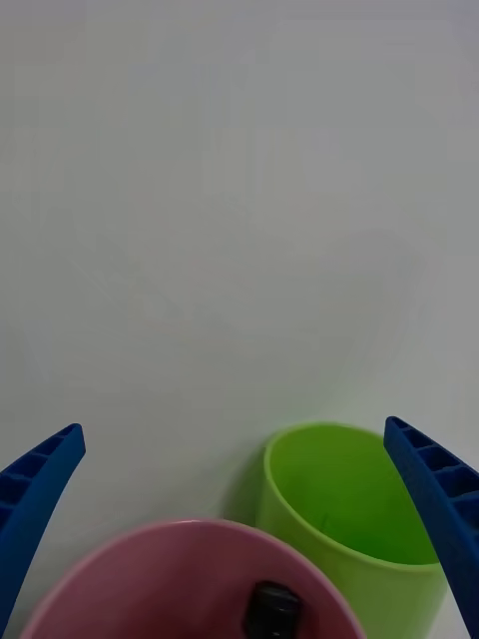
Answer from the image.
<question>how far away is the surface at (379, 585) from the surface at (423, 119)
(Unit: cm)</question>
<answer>34.4 centimeters</answer>
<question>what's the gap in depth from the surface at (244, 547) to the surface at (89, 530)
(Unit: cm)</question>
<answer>4.9 centimeters</answer>
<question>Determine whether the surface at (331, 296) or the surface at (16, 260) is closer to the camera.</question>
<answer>the surface at (16, 260)</answer>
